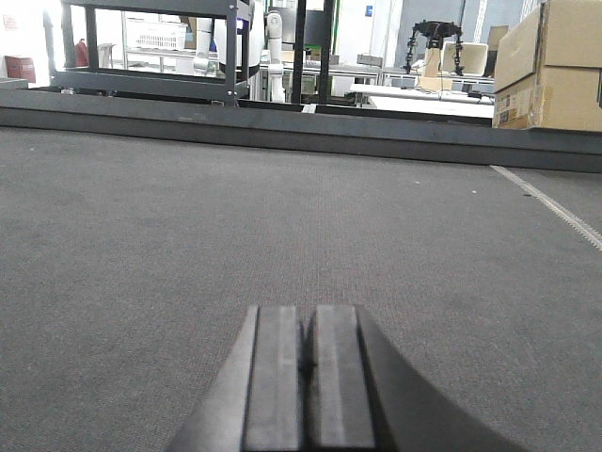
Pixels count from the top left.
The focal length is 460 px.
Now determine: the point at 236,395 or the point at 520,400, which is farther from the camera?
The point at 520,400
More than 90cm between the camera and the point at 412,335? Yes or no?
No
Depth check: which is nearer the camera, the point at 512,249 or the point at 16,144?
The point at 512,249
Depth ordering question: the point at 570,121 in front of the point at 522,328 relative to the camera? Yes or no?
No
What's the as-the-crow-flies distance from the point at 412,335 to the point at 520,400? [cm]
8.9cm
